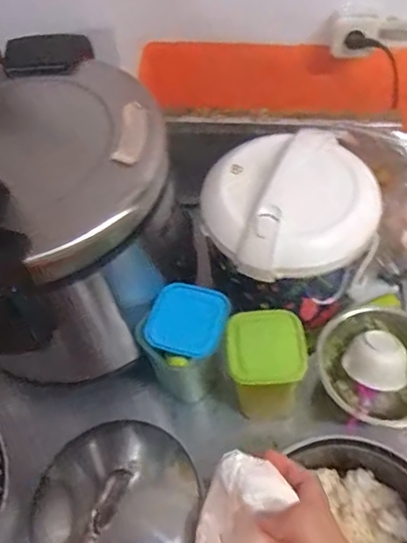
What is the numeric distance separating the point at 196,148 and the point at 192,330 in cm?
33.9

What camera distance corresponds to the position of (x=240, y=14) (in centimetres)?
101.1

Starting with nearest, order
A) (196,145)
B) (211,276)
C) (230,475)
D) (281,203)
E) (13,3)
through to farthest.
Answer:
(230,475) < (281,203) < (211,276) < (196,145) < (13,3)

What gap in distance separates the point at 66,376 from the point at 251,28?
75.5 centimetres

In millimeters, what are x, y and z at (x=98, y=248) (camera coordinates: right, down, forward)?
(-115, -27, 580)

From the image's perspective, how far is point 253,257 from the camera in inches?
26.81

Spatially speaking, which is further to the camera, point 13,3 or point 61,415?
point 13,3

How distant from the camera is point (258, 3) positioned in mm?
981

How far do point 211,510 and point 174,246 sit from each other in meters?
0.417

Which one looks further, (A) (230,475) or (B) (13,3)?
(B) (13,3)

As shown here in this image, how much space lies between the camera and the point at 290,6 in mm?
966

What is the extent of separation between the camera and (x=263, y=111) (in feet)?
2.893

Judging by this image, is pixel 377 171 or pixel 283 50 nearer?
pixel 377 171

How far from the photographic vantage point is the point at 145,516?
0.813 meters

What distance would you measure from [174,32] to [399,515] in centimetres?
97.0

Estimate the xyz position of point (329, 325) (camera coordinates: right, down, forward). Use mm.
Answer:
(184, 75, 779)

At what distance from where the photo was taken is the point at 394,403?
764 millimetres

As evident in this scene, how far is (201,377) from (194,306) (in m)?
0.159

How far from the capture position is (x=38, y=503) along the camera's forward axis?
29.47 inches

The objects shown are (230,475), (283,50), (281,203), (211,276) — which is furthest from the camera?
(283,50)

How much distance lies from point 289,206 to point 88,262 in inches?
10.56

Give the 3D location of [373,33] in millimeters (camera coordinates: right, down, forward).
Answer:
(314, -439, 922)

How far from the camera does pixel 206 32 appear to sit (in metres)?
1.065
